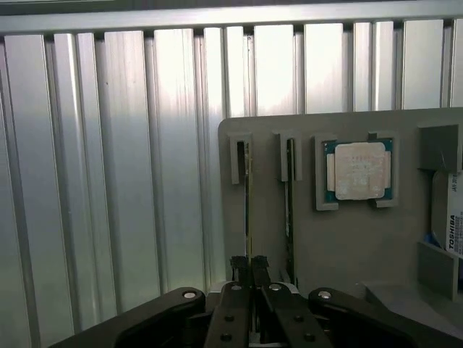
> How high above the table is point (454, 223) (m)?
Relative to the table, the height of point (454, 223) is 0.039 m.
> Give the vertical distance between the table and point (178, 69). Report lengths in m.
Measured up from the table, point (178, 69) is at 0.000 m.
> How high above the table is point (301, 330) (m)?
Relative to the table, the height of point (301, 330) is 0.163 m.
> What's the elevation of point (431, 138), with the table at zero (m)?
Point (431, 138) is 0.023 m above the table.
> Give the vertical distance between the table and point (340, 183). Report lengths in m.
Point (340, 183) is 0.021 m above the table.
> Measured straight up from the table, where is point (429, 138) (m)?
Relative to the table, the height of point (429, 138) is 0.021 m.
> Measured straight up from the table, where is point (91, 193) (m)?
Relative to the table, the height of point (91, 193) is 0.000 m.
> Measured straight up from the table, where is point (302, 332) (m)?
Measured up from the table, point (302, 332) is at 0.164 m.
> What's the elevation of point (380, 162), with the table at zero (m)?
Point (380, 162) is 0.022 m above the table.
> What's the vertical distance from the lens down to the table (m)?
The lens's height over the table is 0.236 m.
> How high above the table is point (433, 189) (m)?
Measured up from the table, point (433, 189) is at 0.017 m.
